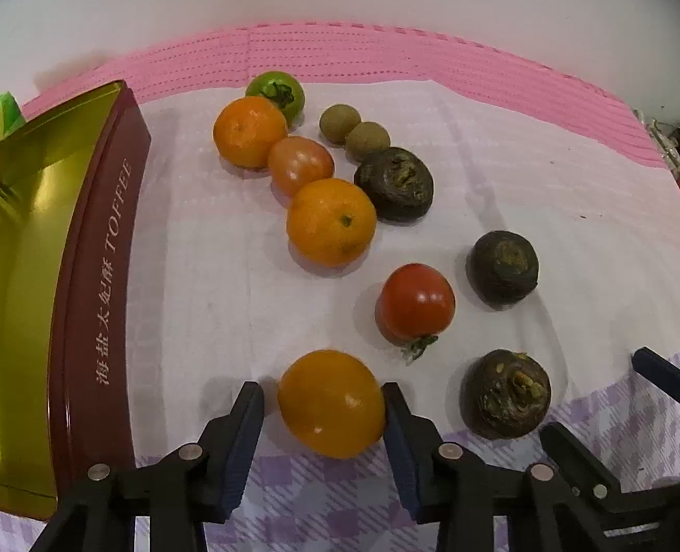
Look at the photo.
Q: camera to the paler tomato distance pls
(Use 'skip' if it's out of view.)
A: 5.4 in.
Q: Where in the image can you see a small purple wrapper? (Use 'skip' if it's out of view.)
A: skip
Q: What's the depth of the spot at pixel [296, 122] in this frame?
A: 7.5 in.
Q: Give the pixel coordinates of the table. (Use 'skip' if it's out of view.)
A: [221, 293]
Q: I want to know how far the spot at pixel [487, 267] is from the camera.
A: 5.6 in.
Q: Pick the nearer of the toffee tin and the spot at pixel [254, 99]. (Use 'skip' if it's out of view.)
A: The toffee tin.
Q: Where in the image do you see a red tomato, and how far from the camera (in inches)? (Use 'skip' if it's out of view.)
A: [416, 305], 4.6 in
